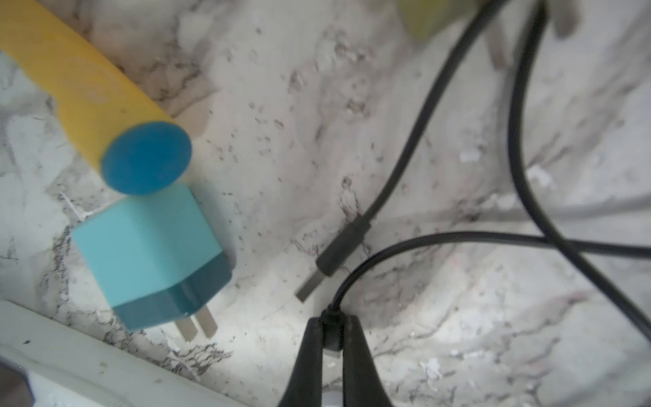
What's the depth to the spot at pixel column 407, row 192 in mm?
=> 79 mm
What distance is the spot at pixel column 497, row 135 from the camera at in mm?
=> 69 mm
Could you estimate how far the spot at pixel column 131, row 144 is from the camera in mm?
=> 62 mm
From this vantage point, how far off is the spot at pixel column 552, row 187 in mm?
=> 70 mm
